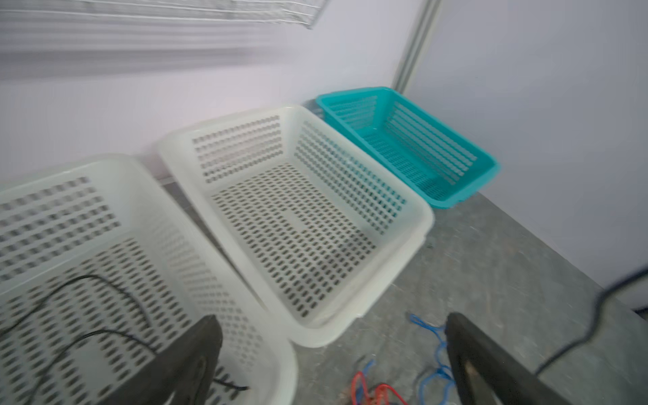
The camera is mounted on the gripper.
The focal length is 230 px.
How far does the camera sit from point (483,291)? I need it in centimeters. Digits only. 39.2
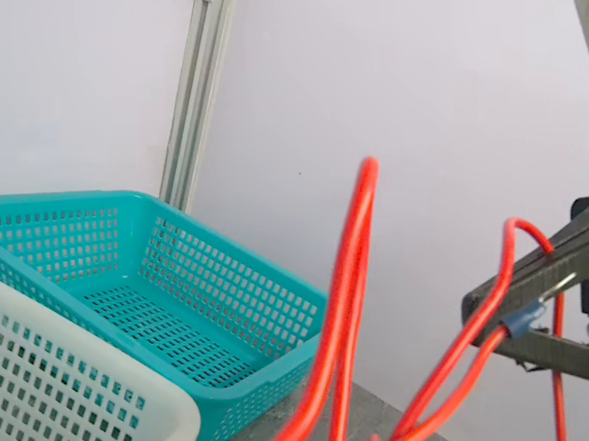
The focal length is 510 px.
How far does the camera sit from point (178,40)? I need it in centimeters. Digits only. 73.1
